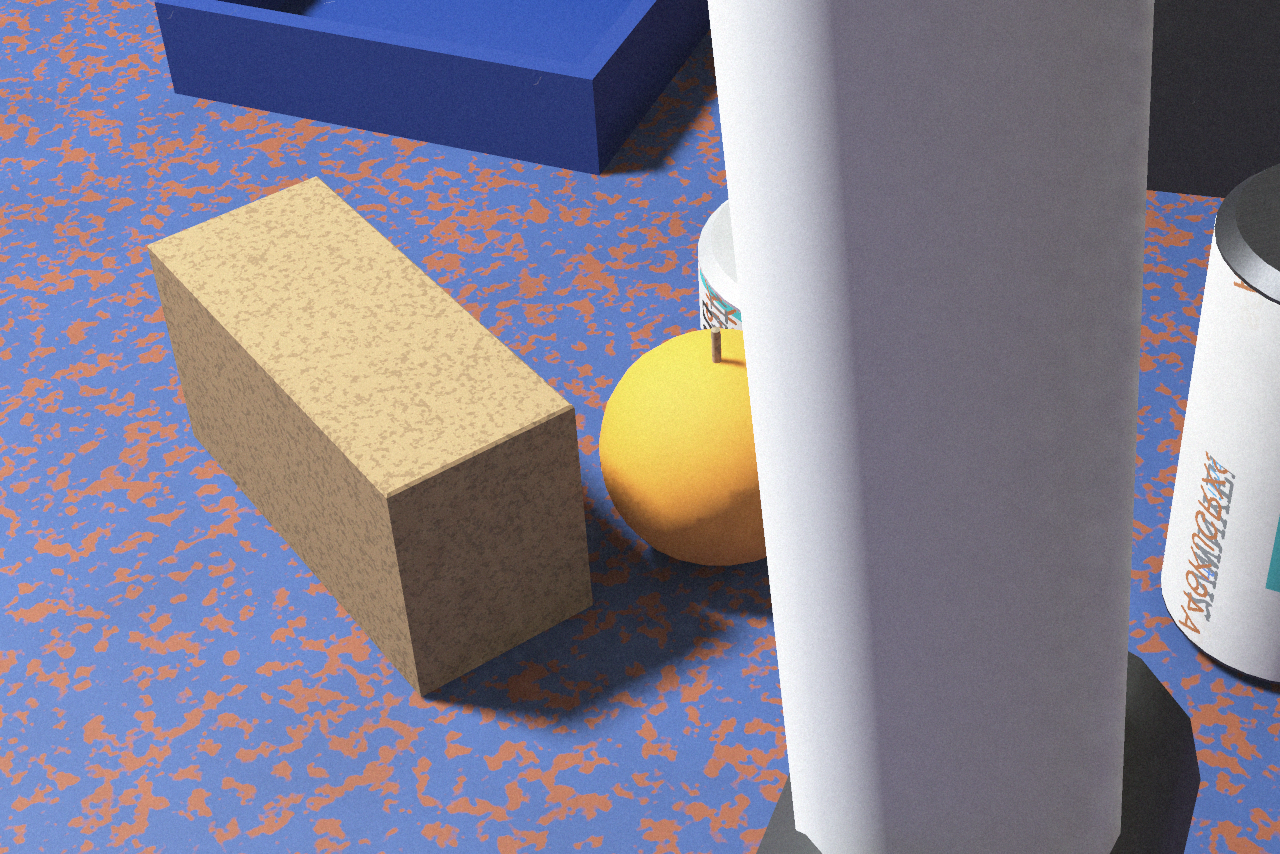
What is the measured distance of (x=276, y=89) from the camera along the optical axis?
2.498 feet

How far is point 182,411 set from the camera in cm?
64.1

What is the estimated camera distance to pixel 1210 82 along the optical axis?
0.67 meters

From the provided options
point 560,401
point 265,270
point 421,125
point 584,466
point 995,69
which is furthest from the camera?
point 421,125

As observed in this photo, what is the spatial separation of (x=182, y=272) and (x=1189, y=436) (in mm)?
268

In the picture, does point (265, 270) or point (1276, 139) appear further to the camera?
point (1276, 139)

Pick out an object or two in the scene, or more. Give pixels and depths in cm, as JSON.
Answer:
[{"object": "box", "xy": [378, 430], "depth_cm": 51.9}]

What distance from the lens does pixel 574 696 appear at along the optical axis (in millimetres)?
545

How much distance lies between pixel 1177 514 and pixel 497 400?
17.3cm

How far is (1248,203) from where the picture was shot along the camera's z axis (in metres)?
0.48

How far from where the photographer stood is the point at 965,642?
0.30m

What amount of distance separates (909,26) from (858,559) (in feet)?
0.28

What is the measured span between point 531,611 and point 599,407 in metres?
0.10

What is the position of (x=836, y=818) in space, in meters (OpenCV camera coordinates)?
(0.031, 0.062, 0.337)

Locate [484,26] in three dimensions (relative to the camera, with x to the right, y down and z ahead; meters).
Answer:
(-0.059, -0.152, 0.803)

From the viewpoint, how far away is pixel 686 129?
2.449 ft

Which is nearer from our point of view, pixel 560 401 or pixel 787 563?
pixel 787 563

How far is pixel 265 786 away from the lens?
1.729ft
